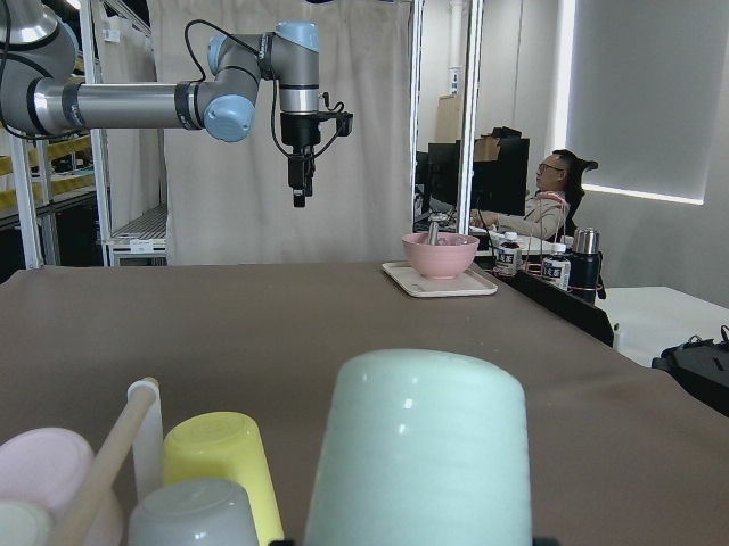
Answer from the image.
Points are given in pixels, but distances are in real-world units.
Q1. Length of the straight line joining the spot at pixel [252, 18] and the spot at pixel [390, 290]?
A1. 4.2 feet

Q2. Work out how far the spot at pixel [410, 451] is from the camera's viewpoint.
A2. 0.4 feet

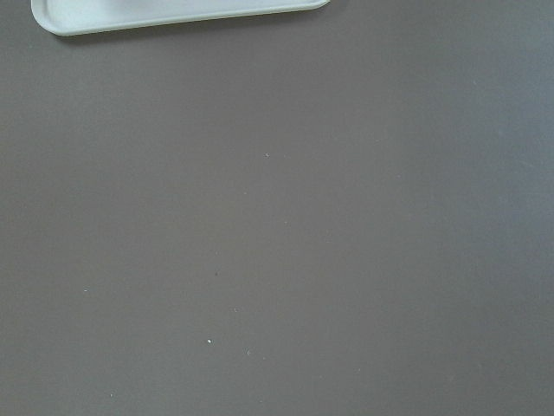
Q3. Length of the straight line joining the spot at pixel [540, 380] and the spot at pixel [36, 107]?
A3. 1.8 feet

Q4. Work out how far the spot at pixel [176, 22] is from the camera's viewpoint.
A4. 1.3 feet

